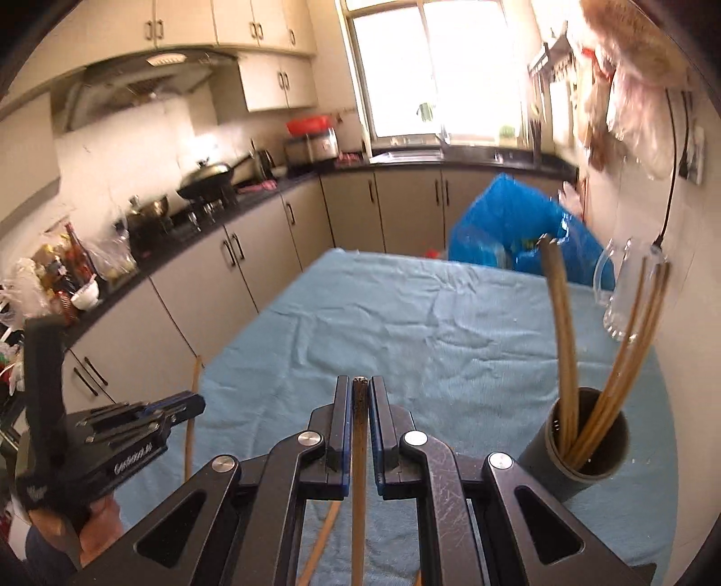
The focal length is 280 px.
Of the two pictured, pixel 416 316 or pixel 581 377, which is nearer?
pixel 581 377

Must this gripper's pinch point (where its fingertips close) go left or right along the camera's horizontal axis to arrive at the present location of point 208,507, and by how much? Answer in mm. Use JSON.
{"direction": "left", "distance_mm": 35}

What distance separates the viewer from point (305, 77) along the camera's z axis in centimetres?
146.7

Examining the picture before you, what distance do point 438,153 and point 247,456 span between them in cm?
173.9

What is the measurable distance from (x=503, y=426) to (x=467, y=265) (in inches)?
13.45

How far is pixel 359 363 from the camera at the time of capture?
14.26 inches

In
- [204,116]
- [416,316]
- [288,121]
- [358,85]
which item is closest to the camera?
[416,316]

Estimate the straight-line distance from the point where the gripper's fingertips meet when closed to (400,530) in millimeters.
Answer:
174

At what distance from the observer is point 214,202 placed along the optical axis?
3.815ft

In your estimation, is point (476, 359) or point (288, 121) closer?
point (476, 359)

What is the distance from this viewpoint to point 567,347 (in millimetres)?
148

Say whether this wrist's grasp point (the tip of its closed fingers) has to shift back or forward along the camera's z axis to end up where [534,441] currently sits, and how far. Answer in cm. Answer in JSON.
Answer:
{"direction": "forward", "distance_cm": 4.7}

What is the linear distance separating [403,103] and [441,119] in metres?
0.421

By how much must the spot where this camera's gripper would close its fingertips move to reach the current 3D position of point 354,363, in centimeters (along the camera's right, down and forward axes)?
(-0.1, 3.1, 23.4)

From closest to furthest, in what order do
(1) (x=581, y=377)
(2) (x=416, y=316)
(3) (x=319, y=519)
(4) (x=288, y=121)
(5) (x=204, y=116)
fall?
1. (3) (x=319, y=519)
2. (1) (x=581, y=377)
3. (2) (x=416, y=316)
4. (5) (x=204, y=116)
5. (4) (x=288, y=121)

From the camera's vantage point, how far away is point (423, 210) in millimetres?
1390

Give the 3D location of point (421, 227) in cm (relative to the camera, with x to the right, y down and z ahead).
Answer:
(36.7, -47.0, 146.1)

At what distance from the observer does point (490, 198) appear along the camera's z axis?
0.616 metres

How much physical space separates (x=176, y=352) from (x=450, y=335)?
3.241 feet

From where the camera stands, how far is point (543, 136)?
112.1cm

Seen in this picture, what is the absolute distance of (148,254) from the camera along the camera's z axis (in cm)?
83.7

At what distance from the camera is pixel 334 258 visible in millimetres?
610

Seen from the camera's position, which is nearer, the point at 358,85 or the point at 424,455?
the point at 424,455

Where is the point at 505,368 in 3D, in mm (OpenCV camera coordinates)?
(191, 71, 311)

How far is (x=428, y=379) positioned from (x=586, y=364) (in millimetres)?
233

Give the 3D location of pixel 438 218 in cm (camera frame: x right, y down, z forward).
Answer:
(44.8, -50.1, 137.9)

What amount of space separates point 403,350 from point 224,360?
27.5 centimetres
